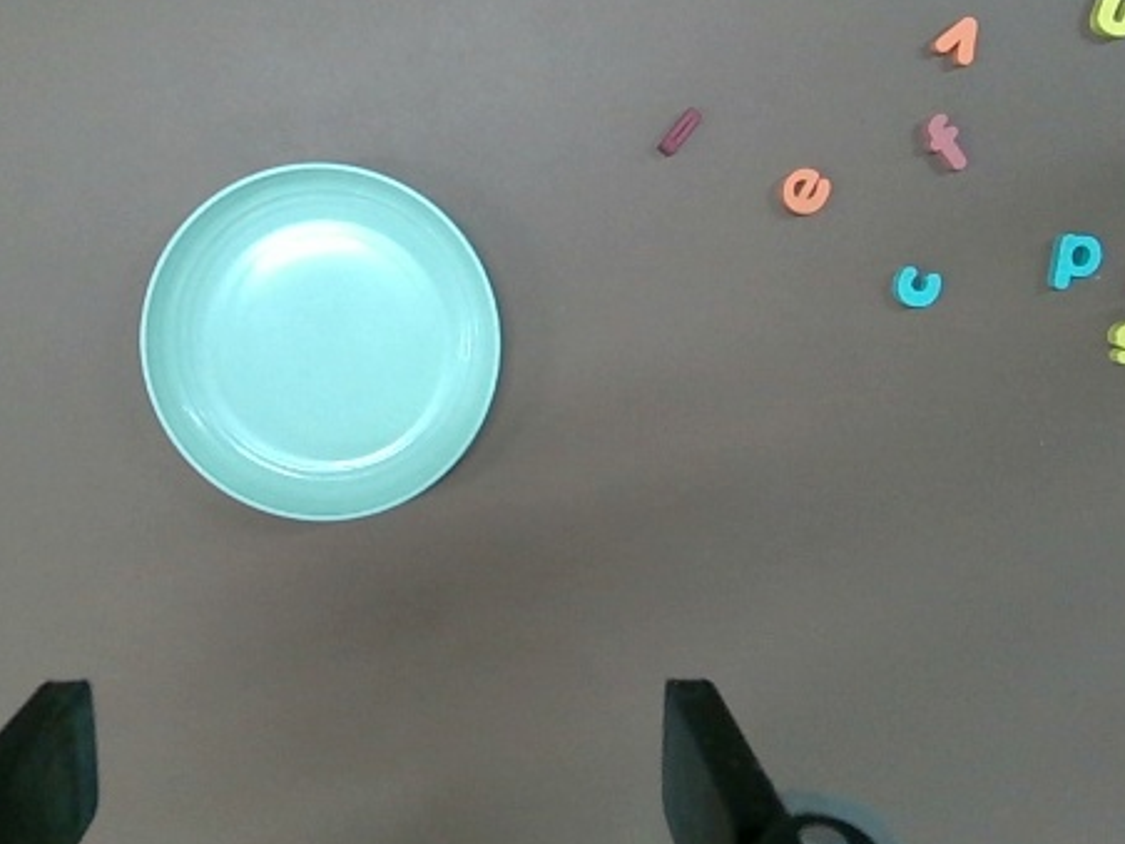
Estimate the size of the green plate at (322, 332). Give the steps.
Physical size ≈ 19.7 cm
Edge pixels: (140, 342), (499, 342)
Size in pixels = 499 - 140 = 359 px
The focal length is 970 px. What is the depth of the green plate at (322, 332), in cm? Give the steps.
Distance from the camera = focal length · physical size / size in pixels = 970 · 19.7 / 359 = 53.2 cm
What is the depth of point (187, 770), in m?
0.58
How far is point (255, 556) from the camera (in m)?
0.57
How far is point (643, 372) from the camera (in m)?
0.56
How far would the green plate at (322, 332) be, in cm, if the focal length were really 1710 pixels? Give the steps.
Distance from the camera = focal length · physical size / size in pixels = 1710 · 19.7 / 359 = 93.8 cm
